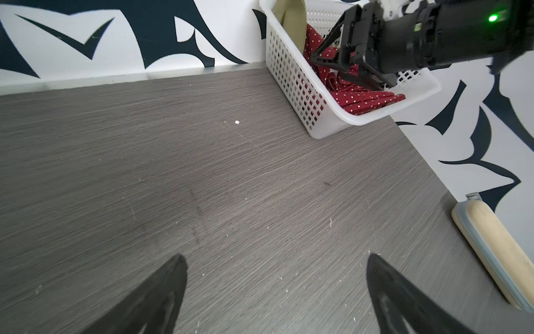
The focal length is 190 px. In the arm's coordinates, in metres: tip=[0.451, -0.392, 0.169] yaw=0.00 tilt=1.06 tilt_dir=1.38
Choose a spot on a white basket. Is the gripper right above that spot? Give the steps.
White basket: pixel (325, 118)
Spot straight below the gripper: (228, 278)
Error right in the picture ≈ 0.111 m
Error up in the picture ≈ 0.193 m
Picture right, in the arm's axes = (cos(yaw), sin(yaw)) = (cos(0.00), sin(0.00)) = (1.000, 0.000)
Picture up, in the arm's axes = (-sin(yaw), cos(yaw)) = (0.000, 1.000)
Move = error right × picture right + error up × picture up = 0.111 × (1.000, 0.000) + 0.193 × (0.000, 1.000) = (0.111, 0.193) m
Goal = tip + move = (0.451, -0.392) + (0.111, 0.193) = (0.562, -0.199) m
Distance to move = √(0.111² + 0.193²) = 0.223 m
Lined up (within 0.02 m)? 0.223 ≥ 0.02, so no
